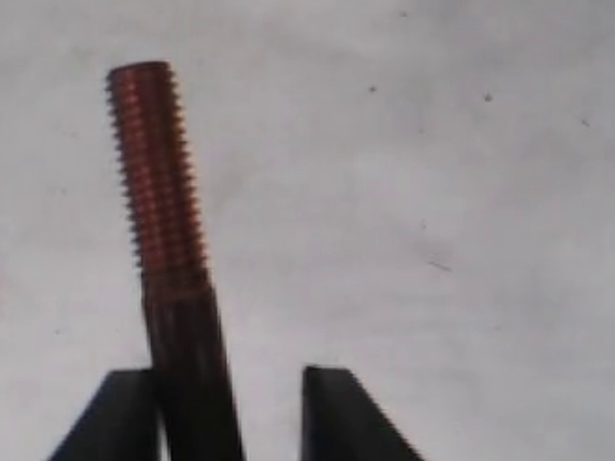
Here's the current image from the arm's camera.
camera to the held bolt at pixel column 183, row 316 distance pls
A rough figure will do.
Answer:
11 centimeters
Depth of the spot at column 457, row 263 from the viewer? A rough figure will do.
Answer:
26 centimeters
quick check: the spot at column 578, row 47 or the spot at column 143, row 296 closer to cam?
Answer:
The spot at column 143, row 296
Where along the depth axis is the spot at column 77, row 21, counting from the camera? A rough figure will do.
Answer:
26 centimeters
